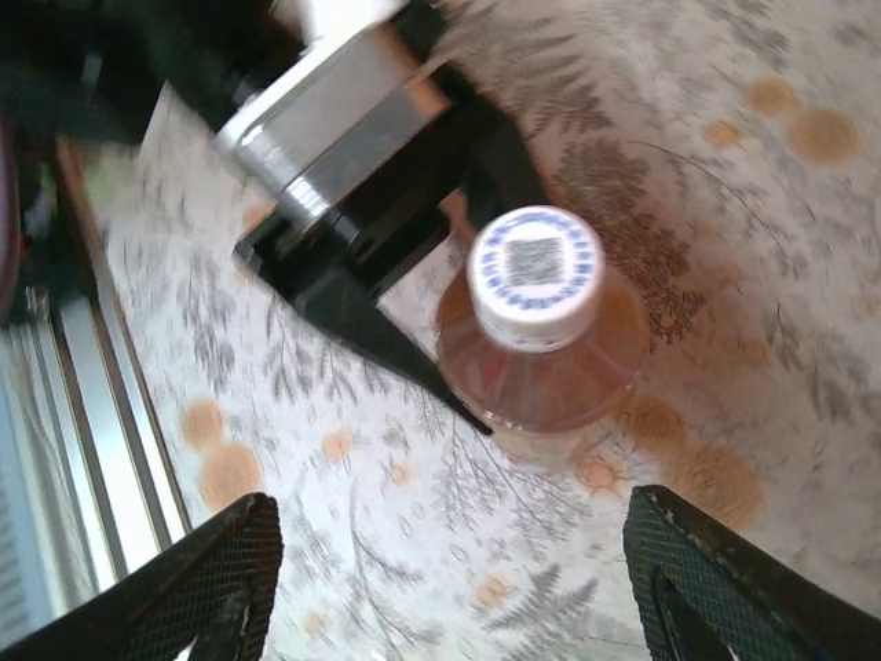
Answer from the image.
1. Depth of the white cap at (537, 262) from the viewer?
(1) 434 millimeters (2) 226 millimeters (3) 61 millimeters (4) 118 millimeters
4
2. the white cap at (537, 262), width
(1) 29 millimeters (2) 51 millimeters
1
